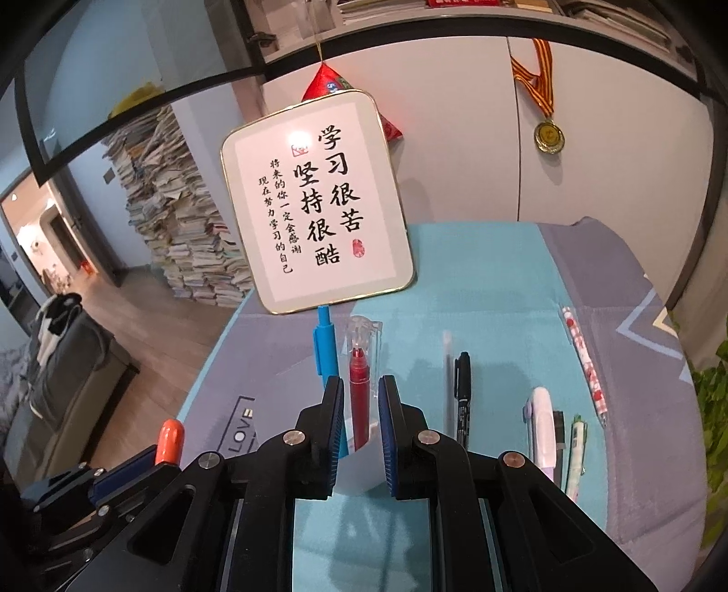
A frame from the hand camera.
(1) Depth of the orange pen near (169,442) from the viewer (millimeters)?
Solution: 100 mm
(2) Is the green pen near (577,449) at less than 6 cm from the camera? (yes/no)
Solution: no
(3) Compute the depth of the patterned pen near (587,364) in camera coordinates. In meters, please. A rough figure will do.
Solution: 0.19 m
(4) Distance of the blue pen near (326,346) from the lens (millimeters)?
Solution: 154 mm
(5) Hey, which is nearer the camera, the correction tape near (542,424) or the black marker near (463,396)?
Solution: the correction tape
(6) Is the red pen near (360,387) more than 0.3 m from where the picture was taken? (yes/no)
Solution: no
